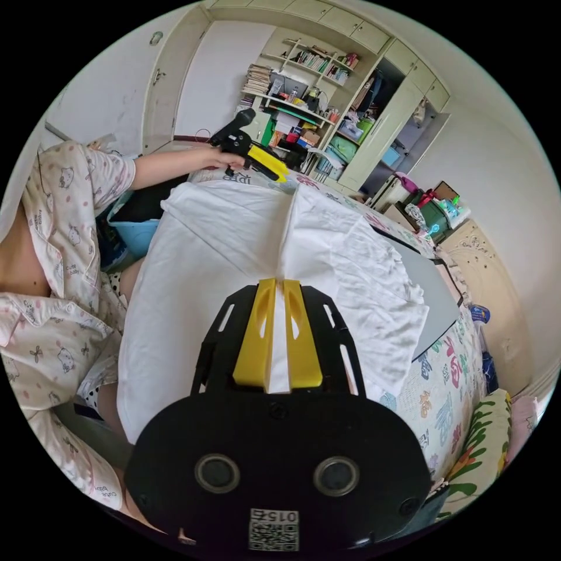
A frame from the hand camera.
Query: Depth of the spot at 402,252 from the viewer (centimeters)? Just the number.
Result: 87
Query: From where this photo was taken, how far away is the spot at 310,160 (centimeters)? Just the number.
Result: 236
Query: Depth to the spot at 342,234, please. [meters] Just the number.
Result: 0.55
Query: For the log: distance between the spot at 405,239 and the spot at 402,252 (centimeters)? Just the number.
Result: 41
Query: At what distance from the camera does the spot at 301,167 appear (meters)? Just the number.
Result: 2.42
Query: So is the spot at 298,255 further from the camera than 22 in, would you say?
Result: no
